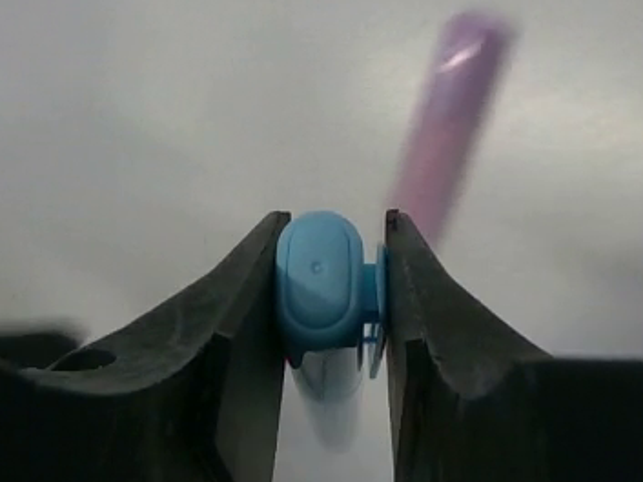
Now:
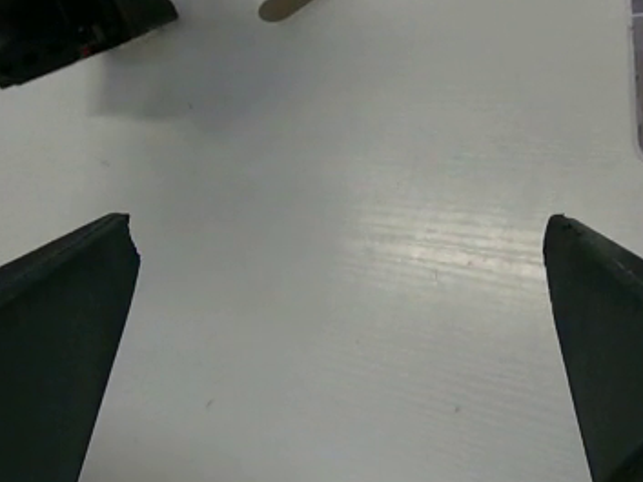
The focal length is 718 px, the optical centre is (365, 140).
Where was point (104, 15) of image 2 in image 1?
moved
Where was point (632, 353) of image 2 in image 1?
on the gripper
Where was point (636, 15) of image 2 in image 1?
out of view
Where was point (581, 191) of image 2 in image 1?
out of view
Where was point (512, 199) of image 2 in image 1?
out of view
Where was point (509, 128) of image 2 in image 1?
out of view
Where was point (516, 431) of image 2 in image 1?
out of view
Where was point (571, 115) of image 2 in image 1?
out of view
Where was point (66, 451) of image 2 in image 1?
on the gripper
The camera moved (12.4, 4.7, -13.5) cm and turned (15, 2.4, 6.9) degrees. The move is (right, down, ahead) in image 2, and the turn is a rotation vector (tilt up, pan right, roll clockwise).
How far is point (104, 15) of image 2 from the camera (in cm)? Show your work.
Match in image 1: it moved, so can't triangulate
Estimated depth ≈ 39.4 cm
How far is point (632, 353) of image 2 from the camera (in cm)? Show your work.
Match in image 1: it moves with the camera, so can't triangulate
Estimated depth ≈ 10.0 cm
